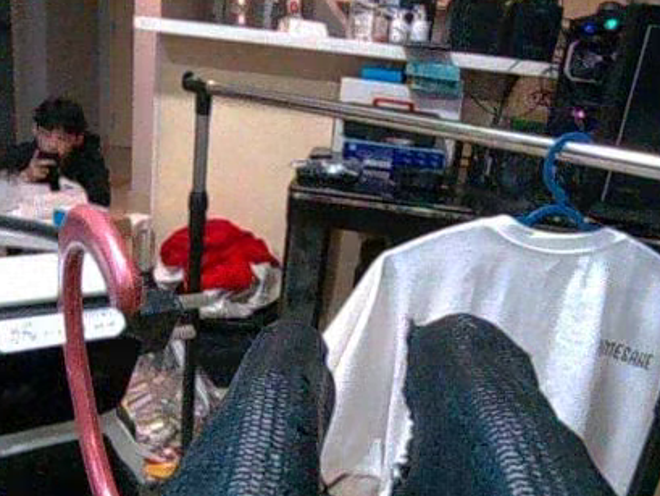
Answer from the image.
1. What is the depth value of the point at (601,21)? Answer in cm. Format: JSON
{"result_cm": 139.1}
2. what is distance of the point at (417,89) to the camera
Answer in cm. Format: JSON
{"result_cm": 175.8}
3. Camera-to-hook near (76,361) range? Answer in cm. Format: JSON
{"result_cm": 13.4}
